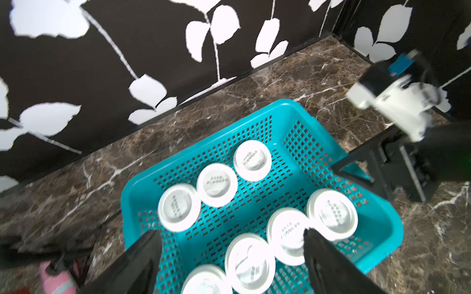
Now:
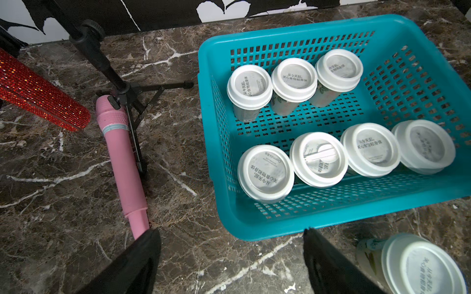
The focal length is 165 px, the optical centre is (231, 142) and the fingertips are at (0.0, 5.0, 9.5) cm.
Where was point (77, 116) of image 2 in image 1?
out of view
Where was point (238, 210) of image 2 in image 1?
out of view
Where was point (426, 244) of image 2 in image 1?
out of view
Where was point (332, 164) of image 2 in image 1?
[262, 266]
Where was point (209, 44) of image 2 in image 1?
[130, 186]
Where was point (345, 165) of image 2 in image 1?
[271, 265]
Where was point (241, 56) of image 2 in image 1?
[165, 177]
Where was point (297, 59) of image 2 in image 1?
[213, 164]
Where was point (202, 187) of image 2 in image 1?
out of view
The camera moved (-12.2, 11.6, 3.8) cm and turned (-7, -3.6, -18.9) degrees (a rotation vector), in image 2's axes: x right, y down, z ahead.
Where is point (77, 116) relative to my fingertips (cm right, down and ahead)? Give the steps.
In image 1: out of view, so can't triangulate
Depth ≈ 23.1 cm
Right of the camera ≈ -21.6 cm
Down from the camera ≈ -3.4 cm
Offset = (right, down, depth) - fingertips = (-21.6, -3.4, 23.1) - (0.0, 5.0, 9.5) = (-21.6, -8.4, 13.6) cm
Between the fingers? no
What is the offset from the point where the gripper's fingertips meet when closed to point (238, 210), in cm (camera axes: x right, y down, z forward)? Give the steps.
In image 1: out of view, so can't triangulate
Depth ≈ 18.3 cm
Right of the camera ≈ 0.8 cm
Down from the camera ≈ 7.1 cm
Offset = (right, down, depth) - fingertips = (0.8, 7.1, 18.3) - (0.0, 5.0, 9.5) = (0.8, 2.1, 8.8) cm
Between the fingers? no
